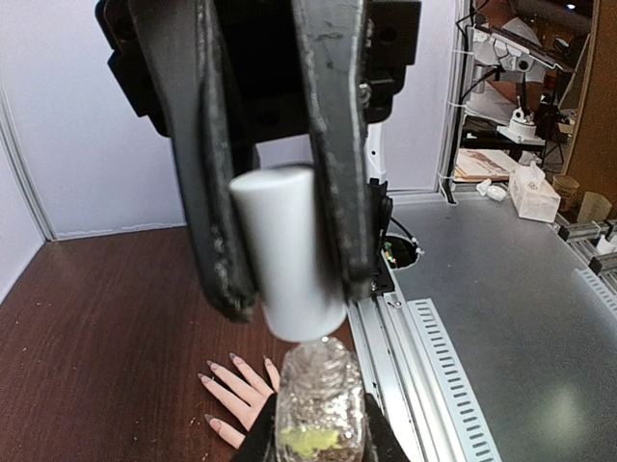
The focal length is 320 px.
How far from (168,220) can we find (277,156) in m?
0.295

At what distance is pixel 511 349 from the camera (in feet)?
1.226

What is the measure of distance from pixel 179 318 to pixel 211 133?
0.461 m

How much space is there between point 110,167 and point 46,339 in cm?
38.8

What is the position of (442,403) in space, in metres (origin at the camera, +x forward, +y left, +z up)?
(0.325, -0.146, -0.188)

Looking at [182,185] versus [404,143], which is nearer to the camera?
[182,185]

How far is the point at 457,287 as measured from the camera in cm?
47.9

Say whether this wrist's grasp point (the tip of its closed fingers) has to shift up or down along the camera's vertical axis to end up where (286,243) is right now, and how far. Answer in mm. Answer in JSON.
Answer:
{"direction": "up", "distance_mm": 53}

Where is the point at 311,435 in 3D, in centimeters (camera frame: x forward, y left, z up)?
(6.3, 0.1, -4.3)

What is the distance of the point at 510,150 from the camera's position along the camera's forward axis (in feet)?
3.394

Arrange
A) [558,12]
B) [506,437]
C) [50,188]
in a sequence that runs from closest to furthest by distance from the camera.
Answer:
[506,437] → [50,188] → [558,12]

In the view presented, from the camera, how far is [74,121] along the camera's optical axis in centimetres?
53.4

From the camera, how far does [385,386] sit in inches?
13.86

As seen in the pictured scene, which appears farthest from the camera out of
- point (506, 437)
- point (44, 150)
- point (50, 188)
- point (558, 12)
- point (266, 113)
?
point (558, 12)

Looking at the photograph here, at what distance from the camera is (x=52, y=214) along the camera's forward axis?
2.111 feet

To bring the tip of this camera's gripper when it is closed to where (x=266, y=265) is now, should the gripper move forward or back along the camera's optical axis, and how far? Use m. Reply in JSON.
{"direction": "back", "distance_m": 0.041}

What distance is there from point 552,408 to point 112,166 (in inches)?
34.91

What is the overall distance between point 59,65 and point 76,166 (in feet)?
0.766

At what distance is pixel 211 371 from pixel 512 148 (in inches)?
47.30

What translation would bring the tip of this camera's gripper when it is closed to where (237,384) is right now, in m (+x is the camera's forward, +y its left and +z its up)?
(0.244, 0.091, -0.110)

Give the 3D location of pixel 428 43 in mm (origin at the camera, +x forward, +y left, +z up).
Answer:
(534, -220, 390)

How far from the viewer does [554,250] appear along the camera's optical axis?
53.7 centimetres

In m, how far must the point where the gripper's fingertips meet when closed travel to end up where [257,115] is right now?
0.098

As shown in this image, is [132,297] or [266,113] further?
[132,297]

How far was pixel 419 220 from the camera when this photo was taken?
2.078 ft

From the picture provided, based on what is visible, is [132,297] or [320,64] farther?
[132,297]

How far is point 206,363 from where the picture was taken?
1.263 ft
